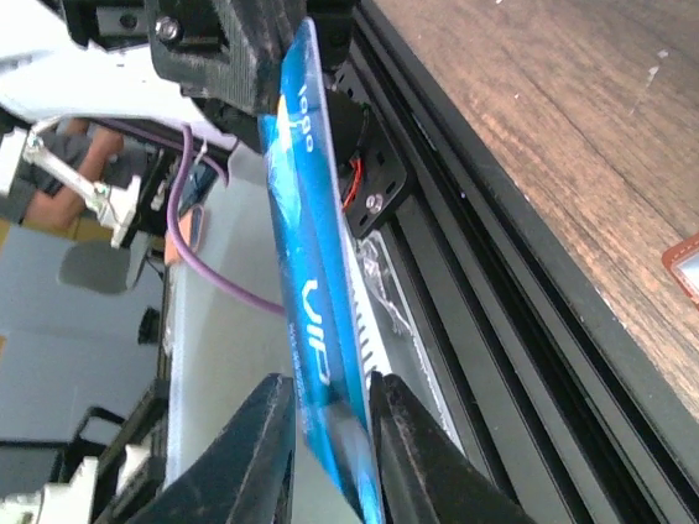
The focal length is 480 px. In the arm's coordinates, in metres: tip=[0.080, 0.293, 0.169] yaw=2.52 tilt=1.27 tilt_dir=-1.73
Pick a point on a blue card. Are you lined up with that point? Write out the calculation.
Blue card: pixel (311, 236)
Where the gripper would land, going straight down: (332, 401)
Error right in the picture ≈ 0.014 m, ignoring height (the point only appears left of the landing spot because of the viewpoint)
Error up in the picture ≈ 0.027 m
Picture right, in the arm's axes = (cos(yaw), sin(yaw)) = (cos(2.52), sin(2.52)) = (-0.813, 0.582)
Picture up, in the arm's axes = (-sin(yaw), cos(yaw)) = (-0.582, -0.813)
Move = error right · picture right + error up · picture up = 0.014 · (-0.813, 0.582) + 0.027 · (-0.582, -0.813) = (-0.027, -0.014) m
New position = tip + move = (0.080, 0.293) + (-0.027, -0.014) = (0.053, 0.279) m
Length of the move = √((-0.027)² + (-0.014)²) = 0.030 m
Lined up (within 0.02 m)? 0.030 ≥ 0.02, so no
